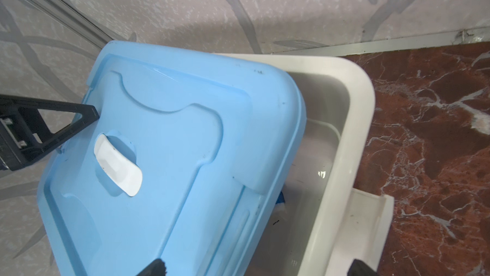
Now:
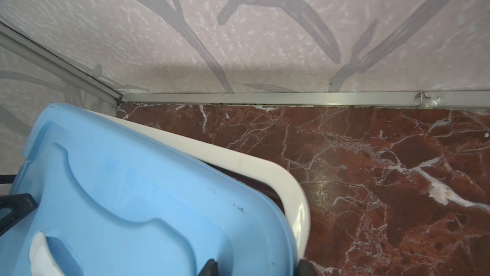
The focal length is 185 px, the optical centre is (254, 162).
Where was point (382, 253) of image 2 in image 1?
[419, 185]
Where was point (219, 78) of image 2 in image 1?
[248, 37]
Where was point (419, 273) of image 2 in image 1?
[458, 201]
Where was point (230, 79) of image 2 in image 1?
[260, 37]
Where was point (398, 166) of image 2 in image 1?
[437, 102]
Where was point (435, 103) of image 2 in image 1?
[478, 39]
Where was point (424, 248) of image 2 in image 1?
[464, 177]
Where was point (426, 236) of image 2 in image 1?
[467, 166]
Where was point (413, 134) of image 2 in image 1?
[454, 70]
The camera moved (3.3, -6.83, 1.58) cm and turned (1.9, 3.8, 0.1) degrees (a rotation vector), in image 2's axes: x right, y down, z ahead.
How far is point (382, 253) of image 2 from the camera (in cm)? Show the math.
Match in image 1: (419, 185)
Lens distortion: small, but non-square pixels can throw off triangulation
Depth ~ 22.3 cm
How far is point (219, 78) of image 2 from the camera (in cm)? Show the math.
Match in image 1: (248, 37)
Lens distortion: small, but non-square pixels can throw off triangulation
Depth ~ 36.3 cm
